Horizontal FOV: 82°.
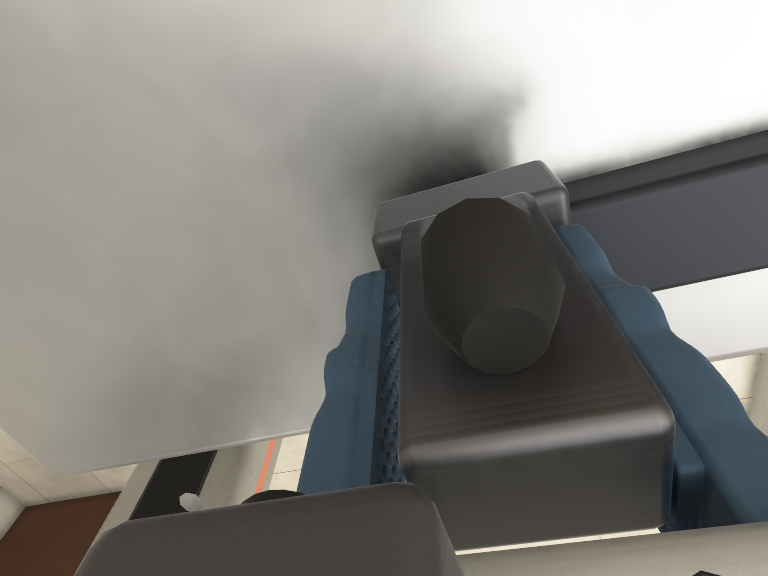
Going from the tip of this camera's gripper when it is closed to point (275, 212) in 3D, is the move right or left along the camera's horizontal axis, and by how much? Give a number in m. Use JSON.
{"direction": "left", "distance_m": 0.047}

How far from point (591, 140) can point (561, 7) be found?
0.044m

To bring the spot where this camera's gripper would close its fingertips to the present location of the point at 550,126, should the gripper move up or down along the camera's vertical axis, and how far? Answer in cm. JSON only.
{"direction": "up", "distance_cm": 5.8}

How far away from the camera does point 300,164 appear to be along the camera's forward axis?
16.4 centimetres

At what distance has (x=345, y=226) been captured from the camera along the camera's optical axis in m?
0.177

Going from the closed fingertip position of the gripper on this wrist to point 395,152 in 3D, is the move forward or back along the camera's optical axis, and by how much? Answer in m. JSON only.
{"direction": "forward", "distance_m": 0.024}

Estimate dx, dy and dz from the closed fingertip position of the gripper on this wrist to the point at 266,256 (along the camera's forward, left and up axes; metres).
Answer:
(0.050, 0.054, 0.016)

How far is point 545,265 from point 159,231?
6.56 inches

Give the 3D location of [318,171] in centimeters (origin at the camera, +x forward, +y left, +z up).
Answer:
(16.6, 2.4, 4.4)

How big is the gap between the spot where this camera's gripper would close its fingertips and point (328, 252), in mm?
57

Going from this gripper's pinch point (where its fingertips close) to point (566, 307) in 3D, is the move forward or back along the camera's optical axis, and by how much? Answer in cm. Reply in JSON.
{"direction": "back", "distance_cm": 6.3}

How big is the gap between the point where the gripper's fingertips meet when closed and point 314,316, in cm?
7.6

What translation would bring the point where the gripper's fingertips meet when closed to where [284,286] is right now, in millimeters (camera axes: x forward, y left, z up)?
(58, 48, 3)

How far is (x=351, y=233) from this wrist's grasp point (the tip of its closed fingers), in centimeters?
5.2

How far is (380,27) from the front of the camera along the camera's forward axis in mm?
140

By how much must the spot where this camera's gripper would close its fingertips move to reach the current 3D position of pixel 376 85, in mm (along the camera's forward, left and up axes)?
(12, 7, 70)

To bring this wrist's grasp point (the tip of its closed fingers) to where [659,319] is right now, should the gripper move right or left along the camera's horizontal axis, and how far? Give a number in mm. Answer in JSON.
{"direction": "right", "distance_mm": 47}

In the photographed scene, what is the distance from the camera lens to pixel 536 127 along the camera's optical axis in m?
0.154

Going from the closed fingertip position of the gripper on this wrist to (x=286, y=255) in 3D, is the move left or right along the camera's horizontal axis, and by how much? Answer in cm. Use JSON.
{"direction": "left", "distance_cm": 4.5}

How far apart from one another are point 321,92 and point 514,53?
64mm
